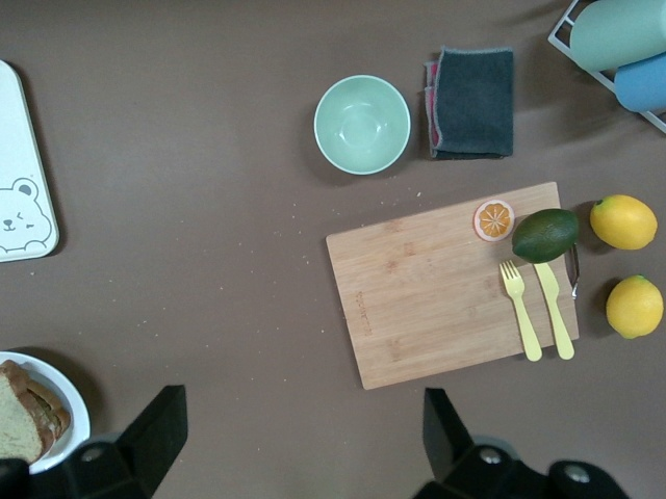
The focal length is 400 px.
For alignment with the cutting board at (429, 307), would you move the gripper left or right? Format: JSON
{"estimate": "right"}
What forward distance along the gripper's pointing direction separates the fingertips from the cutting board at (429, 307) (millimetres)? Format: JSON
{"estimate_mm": 409}
